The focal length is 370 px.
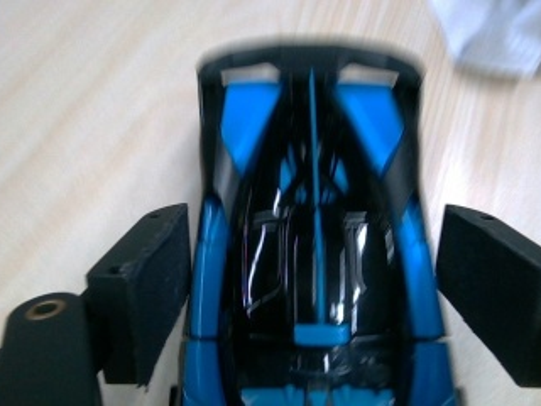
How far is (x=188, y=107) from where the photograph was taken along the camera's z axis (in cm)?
14.7

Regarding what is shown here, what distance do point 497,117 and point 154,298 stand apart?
0.470ft

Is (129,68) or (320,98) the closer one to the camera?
(320,98)

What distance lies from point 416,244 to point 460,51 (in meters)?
0.116

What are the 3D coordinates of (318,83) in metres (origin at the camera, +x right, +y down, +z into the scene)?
(0.014, -0.034, 0.103)

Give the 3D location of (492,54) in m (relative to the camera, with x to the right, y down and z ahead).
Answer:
(0.089, -0.059, 0.143)

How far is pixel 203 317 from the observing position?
0.254ft

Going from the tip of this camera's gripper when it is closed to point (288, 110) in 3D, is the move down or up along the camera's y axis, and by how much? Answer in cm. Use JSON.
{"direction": "up", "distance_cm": 3.1}

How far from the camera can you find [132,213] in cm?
12.8

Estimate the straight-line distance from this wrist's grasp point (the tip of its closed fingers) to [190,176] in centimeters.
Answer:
5.0

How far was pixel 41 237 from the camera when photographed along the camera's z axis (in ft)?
0.411

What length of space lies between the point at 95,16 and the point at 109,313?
0.527 feet

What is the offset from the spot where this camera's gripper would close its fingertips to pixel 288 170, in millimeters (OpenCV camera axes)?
(-9, -15, -26)

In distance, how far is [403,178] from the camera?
9.0cm

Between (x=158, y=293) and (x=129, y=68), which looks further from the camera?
(x=129, y=68)

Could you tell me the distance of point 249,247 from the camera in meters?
0.088

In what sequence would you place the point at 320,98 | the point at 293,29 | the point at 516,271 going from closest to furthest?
the point at 516,271, the point at 320,98, the point at 293,29

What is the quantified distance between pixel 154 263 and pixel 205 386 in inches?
1.03

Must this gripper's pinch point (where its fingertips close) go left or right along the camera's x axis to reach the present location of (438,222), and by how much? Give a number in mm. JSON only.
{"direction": "right", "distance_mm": 45}

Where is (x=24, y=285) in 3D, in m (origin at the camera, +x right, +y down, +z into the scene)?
(-0.078, 0.026, 0.118)

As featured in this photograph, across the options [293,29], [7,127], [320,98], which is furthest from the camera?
[293,29]

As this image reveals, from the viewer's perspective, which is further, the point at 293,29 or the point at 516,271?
the point at 293,29

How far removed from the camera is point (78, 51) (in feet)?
0.532

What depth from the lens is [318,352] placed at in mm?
71

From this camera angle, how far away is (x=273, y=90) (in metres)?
0.105

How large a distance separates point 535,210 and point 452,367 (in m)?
0.082
